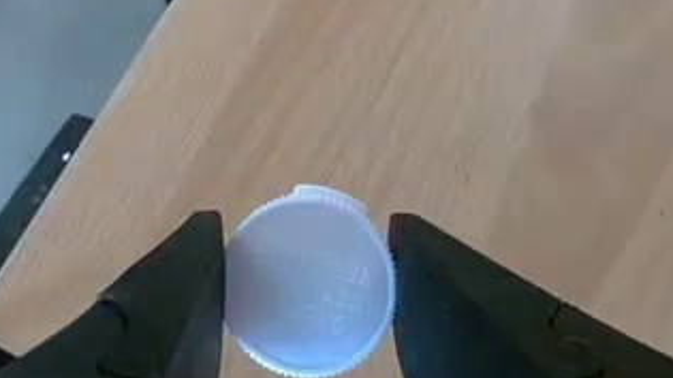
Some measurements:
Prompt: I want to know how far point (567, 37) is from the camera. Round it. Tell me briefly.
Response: I'd estimate 9 inches.

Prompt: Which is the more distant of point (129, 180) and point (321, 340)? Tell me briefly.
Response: The farther one is point (129, 180).

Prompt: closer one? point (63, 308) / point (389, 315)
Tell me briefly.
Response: Point (389, 315) sits closer.

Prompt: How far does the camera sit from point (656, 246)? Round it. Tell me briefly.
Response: Approximately 8 inches.

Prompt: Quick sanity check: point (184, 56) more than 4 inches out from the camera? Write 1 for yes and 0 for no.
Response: 1

